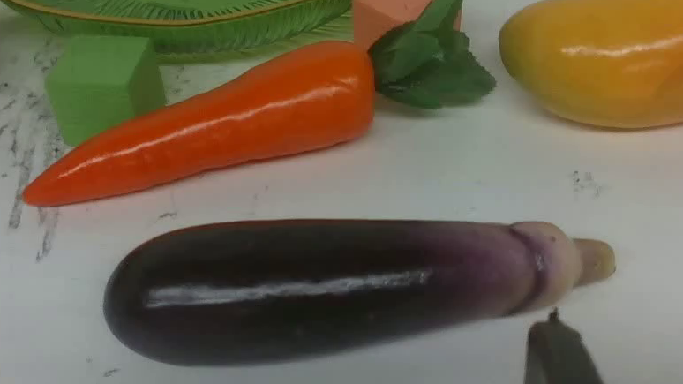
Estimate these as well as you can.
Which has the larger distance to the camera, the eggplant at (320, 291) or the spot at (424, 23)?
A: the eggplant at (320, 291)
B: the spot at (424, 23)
B: the spot at (424, 23)

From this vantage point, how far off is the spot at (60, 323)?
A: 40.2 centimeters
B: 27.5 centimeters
B: 27.5 centimeters

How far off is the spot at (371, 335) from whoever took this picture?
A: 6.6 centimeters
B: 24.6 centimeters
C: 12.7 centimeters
B: 24.6 centimeters

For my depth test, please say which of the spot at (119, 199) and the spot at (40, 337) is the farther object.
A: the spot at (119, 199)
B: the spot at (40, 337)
A: the spot at (119, 199)

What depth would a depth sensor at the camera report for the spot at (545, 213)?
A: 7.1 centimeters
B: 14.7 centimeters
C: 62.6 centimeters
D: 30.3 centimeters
D: 30.3 centimeters

